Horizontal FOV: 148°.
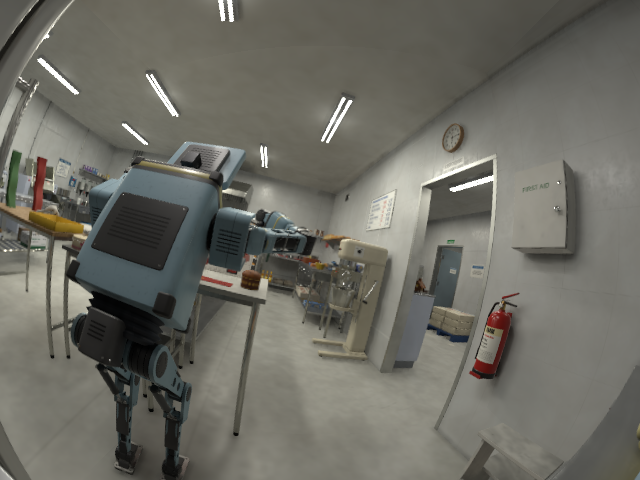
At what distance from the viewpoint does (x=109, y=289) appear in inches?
16.93

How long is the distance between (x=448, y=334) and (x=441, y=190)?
2.877 meters

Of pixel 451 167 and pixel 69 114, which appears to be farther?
pixel 69 114

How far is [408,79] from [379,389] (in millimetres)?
2929

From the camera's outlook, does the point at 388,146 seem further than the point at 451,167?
Yes

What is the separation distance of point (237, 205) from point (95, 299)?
243.69 inches

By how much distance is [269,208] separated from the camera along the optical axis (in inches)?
255.00

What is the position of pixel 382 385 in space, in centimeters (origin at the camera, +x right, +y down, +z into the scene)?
(59.8, 139.2, 203.6)

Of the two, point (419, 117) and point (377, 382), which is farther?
point (419, 117)

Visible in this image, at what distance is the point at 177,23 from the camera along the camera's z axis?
1431mm

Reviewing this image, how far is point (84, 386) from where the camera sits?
78.6cm

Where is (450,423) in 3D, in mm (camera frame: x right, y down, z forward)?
(904, 1271, 1213)

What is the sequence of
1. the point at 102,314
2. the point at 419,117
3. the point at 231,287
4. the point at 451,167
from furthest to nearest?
the point at 419,117 → the point at 451,167 → the point at 231,287 → the point at 102,314

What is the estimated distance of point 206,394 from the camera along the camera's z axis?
1.313m

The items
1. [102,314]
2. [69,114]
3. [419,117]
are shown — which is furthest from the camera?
[69,114]

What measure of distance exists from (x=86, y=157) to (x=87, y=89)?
10.163 feet

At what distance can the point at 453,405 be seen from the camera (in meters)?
1.268

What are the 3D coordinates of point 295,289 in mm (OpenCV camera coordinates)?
(-574, 1159, 5699)

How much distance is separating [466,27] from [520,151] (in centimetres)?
99.9

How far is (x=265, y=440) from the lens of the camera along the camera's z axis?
104.1cm

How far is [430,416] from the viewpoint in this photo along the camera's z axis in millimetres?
1498

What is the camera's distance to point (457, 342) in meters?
4.026

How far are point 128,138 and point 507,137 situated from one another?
7494 mm
